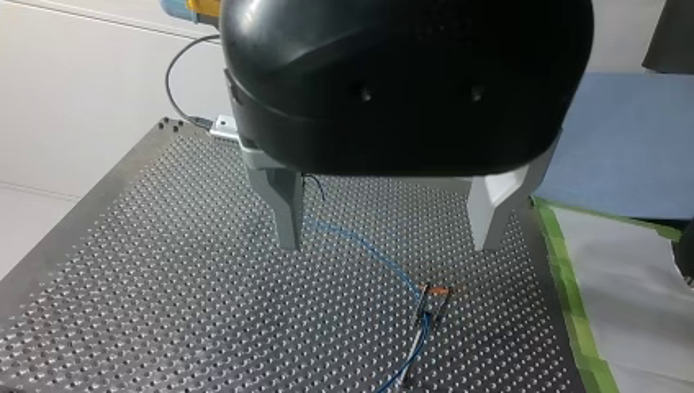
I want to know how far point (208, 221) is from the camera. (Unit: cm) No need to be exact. 82 centimeters
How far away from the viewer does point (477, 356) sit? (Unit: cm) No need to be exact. 69 centimeters
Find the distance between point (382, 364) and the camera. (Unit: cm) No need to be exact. 65 centimeters
